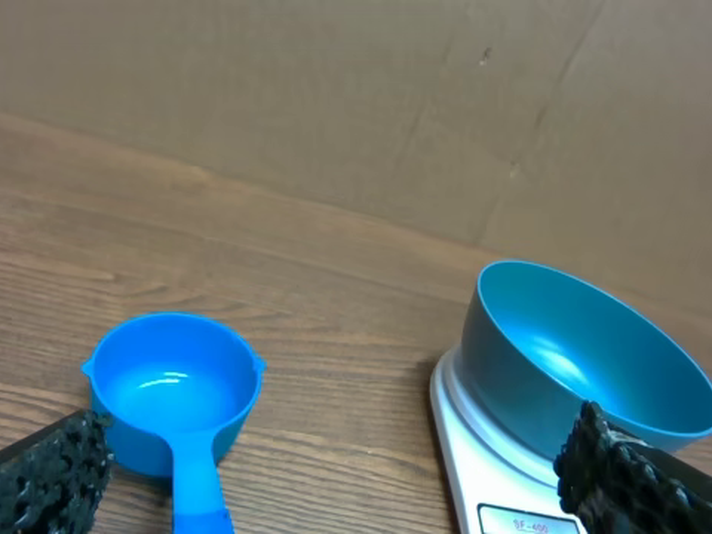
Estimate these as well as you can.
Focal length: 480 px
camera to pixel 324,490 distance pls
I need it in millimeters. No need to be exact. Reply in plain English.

The distance from the camera to pixel 324,490 comes out to 277mm.

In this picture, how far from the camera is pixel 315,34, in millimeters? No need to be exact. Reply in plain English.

Seen from the camera, pixel 315,34 lies at a depth of 533mm.

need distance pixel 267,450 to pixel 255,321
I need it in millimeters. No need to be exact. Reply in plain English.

In the real scene, pixel 267,450 and pixel 255,321 are separated by 118mm, point to point.

